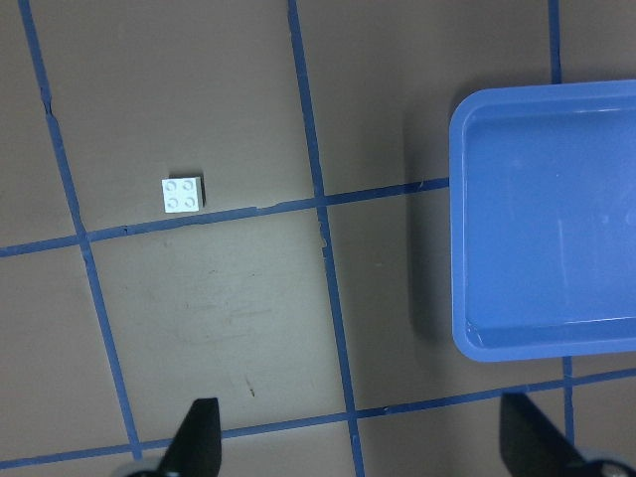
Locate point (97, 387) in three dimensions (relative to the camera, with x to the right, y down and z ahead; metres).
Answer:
(-0.241, 0.159, 0.499)

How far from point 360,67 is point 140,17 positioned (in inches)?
8.23

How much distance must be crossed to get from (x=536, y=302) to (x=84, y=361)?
48.4 centimetres

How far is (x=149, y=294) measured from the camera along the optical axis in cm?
47.9

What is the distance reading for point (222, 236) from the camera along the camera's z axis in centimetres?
46.9

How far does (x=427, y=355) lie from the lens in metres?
0.498

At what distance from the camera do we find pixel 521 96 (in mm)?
416

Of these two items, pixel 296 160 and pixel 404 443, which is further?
pixel 404 443

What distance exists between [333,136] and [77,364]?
363 millimetres

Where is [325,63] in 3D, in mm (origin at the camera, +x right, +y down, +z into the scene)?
(5, -168, 437)

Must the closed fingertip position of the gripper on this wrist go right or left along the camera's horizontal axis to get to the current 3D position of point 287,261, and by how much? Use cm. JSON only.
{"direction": "left", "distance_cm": 4.6}

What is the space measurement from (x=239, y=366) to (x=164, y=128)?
257mm

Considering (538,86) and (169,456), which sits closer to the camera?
(169,456)

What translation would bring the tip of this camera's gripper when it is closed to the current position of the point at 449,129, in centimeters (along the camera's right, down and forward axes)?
(10.6, -15.9, 26.2)

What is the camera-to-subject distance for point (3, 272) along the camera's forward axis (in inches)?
18.57

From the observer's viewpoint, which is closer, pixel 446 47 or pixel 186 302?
pixel 446 47

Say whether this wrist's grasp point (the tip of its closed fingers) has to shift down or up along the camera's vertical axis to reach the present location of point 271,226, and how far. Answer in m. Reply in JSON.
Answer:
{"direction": "up", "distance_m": 0.072}

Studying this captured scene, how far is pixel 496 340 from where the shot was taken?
47.4 centimetres

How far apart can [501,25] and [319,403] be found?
1.396 ft

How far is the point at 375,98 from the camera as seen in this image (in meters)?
0.445

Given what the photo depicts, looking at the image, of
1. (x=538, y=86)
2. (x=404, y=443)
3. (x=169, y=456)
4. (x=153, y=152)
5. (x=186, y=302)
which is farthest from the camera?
(x=404, y=443)

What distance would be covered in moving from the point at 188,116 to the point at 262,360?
0.859 feet

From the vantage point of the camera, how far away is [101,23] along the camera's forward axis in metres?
0.427

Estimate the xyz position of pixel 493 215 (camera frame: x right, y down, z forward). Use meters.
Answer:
(0.175, -0.026, 0.466)

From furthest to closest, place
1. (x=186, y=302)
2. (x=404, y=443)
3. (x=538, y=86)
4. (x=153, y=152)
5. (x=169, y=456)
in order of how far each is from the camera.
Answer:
(x=404, y=443) > (x=186, y=302) > (x=153, y=152) > (x=538, y=86) > (x=169, y=456)

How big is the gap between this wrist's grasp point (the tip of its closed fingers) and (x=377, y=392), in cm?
36.5

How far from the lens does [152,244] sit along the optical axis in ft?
1.539
